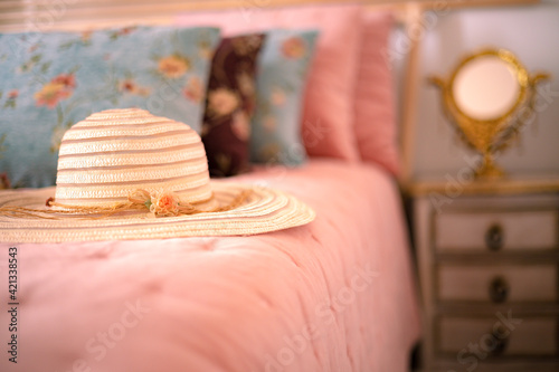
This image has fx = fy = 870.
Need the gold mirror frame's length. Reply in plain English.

Around 0.40 m, longest side.

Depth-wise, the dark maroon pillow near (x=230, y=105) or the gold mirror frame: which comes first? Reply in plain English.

That's the dark maroon pillow.

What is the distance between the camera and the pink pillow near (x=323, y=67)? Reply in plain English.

Its depth is about 2.46 m.

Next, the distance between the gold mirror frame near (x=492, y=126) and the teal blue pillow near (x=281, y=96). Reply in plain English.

Straight line: 0.74 m.

